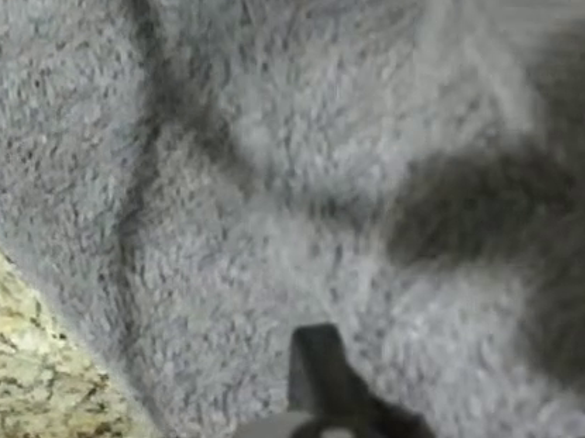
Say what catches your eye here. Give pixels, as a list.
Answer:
- towel (244,117)

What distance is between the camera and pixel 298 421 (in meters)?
0.132

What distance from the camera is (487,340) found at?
0.143m

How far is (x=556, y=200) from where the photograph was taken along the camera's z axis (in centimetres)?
14.7

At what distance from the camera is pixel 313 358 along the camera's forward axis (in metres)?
0.150

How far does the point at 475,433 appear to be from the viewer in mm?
142

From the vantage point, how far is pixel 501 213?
149 mm
